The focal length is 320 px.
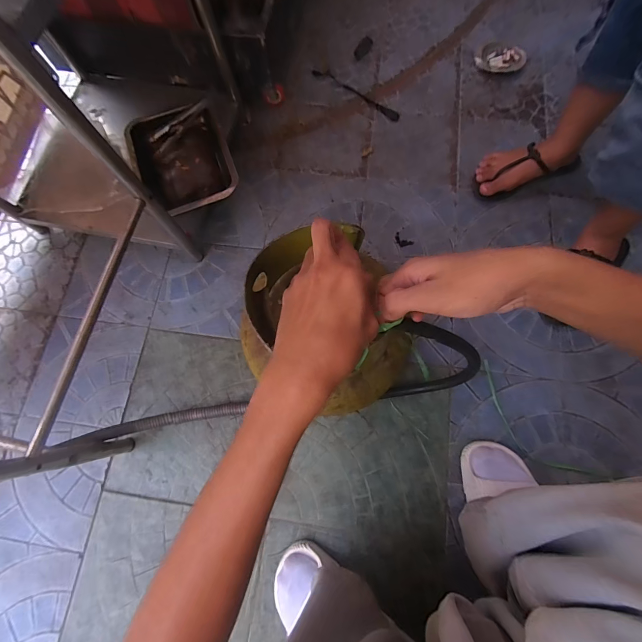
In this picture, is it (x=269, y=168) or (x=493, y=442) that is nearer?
(x=493, y=442)

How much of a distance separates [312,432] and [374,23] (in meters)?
1.006

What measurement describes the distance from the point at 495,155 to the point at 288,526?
83.0cm

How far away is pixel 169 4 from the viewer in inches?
23.66

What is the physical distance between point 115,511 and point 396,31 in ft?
4.011

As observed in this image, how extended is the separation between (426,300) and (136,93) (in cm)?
87.4

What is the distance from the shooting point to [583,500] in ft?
0.690

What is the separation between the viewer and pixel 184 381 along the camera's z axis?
616 mm

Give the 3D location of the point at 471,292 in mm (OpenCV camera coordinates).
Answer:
(112, -21, 241)

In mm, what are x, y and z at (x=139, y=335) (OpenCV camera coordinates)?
(-362, 28, 648)

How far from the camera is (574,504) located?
8.56 inches

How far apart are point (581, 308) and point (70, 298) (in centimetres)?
84.3

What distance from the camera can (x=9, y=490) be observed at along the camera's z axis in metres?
0.579

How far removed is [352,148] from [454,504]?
2.445ft

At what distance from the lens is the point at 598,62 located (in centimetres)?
48.9

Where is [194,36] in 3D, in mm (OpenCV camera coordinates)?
(-249, -562, 642)

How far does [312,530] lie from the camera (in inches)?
21.57

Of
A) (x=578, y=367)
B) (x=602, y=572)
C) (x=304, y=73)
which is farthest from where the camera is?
(x=304, y=73)

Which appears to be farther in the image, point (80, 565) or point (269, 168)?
point (269, 168)

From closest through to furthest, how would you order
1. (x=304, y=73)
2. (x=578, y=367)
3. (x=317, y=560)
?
(x=317, y=560), (x=578, y=367), (x=304, y=73)

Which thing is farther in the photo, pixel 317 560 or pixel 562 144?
pixel 562 144

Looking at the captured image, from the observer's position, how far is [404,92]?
0.766 m

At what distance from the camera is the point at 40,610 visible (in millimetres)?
532
